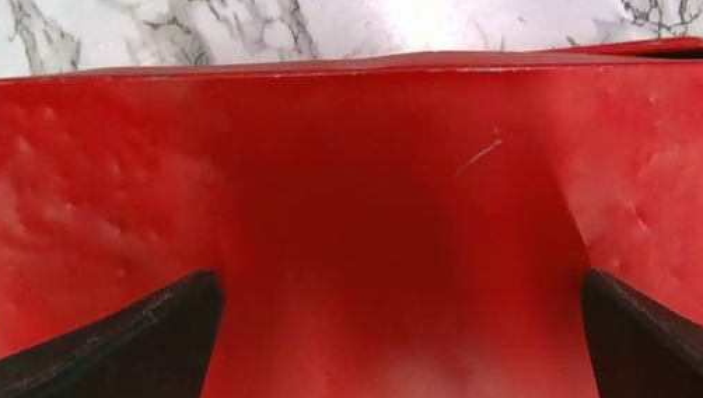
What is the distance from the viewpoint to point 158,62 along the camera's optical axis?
21.6 cm

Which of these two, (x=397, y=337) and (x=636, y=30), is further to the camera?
(x=636, y=30)

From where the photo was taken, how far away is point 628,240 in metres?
0.14

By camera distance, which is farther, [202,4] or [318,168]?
[202,4]

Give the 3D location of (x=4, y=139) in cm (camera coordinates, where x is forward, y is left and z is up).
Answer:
(15.5, 8.2, 1.4)

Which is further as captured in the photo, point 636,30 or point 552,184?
point 636,30

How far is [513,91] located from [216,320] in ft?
0.29

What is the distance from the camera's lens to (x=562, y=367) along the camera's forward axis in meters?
0.15

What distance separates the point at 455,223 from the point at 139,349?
73 millimetres

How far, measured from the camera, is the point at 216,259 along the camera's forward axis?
0.505 ft

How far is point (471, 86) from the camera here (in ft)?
0.45

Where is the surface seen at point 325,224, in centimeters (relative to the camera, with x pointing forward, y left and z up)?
(14.8, 0.6, -0.6)

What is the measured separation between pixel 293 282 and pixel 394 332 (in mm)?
28

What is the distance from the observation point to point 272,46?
21.3 cm

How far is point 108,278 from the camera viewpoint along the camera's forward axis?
0.16 m

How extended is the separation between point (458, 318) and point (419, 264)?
1.7cm

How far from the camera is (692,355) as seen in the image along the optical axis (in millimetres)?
86

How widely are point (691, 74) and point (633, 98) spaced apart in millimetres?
14

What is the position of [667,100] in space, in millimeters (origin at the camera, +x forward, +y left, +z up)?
(133, -74, 23)

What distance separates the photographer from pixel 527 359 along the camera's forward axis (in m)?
0.15

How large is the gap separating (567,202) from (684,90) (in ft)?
0.12
